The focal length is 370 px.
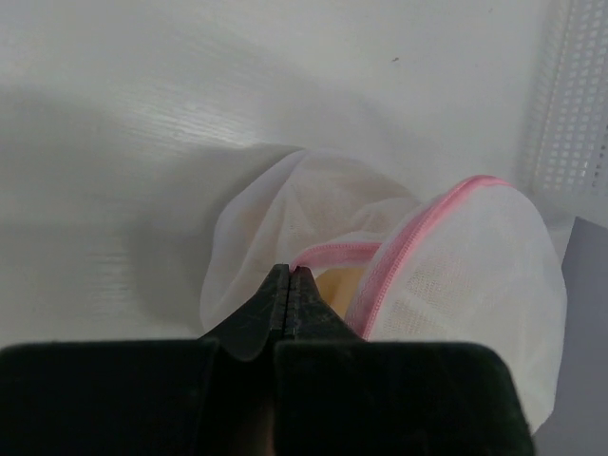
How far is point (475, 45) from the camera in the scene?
0.33 m

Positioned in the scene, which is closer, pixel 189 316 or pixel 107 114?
pixel 107 114

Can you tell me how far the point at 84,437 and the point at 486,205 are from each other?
6.03 inches

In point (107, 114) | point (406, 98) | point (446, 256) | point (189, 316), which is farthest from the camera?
point (406, 98)

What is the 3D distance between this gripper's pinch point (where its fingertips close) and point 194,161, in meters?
0.09

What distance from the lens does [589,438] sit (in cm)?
65.6

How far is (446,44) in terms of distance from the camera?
306 millimetres

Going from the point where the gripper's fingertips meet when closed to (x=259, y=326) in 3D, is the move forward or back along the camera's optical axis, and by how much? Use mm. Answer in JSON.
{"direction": "back", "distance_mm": 64}

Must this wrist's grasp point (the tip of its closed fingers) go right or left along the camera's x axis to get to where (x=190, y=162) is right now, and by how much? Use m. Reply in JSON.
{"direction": "left", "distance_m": 0.055}

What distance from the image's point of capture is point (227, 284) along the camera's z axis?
0.22 m

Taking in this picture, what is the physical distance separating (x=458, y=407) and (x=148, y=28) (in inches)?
7.61

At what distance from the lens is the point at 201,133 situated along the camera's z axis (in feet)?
0.64

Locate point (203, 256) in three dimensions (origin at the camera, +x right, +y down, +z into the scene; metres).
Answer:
(-0.058, 0.013, 0.211)

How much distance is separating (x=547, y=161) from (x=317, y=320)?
1.633ft

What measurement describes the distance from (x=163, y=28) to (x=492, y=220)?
0.17 meters

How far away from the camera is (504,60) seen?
14.65 inches

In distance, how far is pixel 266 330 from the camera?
0.274ft

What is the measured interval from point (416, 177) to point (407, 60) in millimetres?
95

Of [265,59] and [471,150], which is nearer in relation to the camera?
[265,59]

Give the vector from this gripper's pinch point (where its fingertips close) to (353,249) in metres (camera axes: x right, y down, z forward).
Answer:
(0.025, -0.010, 0.000)

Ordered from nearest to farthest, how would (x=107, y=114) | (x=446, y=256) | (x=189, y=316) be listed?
(x=446, y=256) → (x=107, y=114) → (x=189, y=316)

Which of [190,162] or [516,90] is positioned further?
[516,90]

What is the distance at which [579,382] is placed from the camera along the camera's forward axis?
66.9 cm

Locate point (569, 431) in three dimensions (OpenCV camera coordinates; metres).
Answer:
(0.483, 0.364, 0.676)

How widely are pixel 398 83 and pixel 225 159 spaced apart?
0.15 metres

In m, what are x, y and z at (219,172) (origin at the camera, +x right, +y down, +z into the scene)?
(-0.048, -0.034, 0.206)

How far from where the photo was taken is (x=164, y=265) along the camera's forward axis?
0.650 feet
